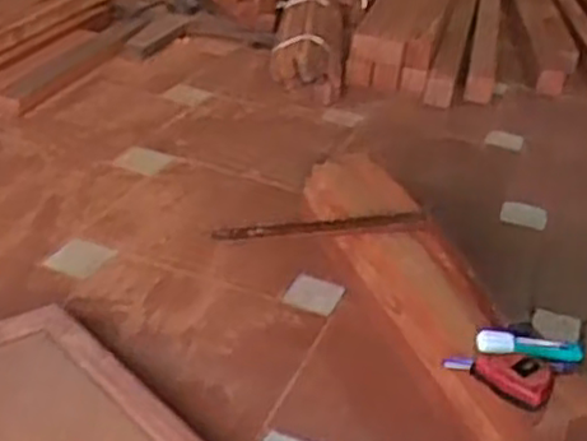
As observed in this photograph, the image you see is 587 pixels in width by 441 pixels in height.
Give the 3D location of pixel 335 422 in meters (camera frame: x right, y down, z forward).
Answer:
(0.044, 0.211, 0.899)

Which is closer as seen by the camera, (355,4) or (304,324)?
(304,324)

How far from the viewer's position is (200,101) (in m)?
1.664

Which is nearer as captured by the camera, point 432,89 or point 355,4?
point 432,89

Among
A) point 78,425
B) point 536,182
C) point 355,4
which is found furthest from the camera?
point 355,4

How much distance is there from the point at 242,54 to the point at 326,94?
1.018 feet

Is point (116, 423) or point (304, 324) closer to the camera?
point (116, 423)

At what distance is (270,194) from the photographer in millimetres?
1366

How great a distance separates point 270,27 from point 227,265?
962 millimetres

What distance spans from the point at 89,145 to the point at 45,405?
0.655 metres

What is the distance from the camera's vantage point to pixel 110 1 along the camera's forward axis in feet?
6.447

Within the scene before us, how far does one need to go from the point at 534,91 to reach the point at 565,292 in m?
0.848

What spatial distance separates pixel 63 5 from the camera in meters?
1.868

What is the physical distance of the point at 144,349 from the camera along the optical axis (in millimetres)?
967

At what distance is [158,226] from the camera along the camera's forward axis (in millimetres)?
1237

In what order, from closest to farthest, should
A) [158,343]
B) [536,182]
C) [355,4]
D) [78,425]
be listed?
[78,425], [158,343], [536,182], [355,4]

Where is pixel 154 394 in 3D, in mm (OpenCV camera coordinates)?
(-143, 179, 886)

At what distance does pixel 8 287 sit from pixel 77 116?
531 millimetres

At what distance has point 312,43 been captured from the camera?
1.707 meters

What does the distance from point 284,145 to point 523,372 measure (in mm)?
797

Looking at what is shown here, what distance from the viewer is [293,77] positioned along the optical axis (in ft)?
5.409

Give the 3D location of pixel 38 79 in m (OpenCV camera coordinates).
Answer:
(-0.467, -0.258, 1.571)

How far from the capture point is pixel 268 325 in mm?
1059
